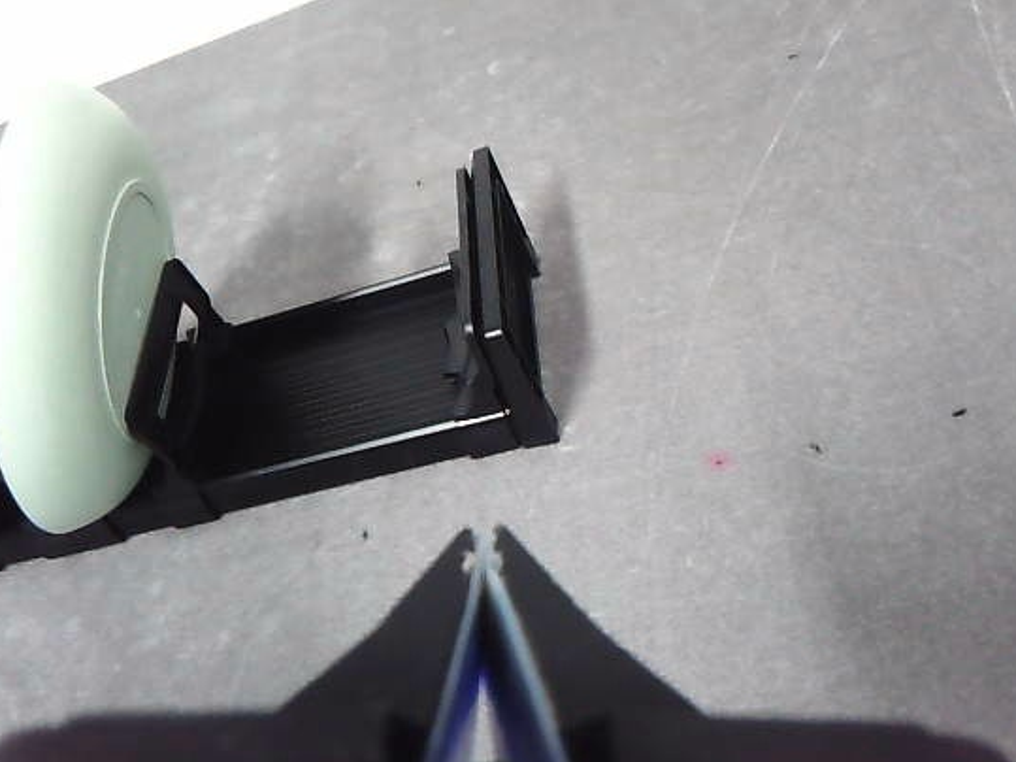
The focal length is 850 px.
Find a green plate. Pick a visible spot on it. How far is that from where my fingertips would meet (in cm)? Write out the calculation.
Where the fingertips would meet: at (483, 549), depth ~ 13.4 cm
Green plate: at (66, 304), depth ~ 31.2 cm
Forward = object depth - fingertip depth = 31.2 - 13.4 = 17.8 cm
Right of the fingertips ~ -15.2 cm
Down from the fingertips ~ -5.6 cm
Straight-line distance = sqrt(forward**2 + right**2 + down**2) = sqrt(17.8**2 + (-15.2)**2 + (-5.6)**2) = 24.1 cm
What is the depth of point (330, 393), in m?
0.441
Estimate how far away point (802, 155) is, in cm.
43.0
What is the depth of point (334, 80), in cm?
63.8
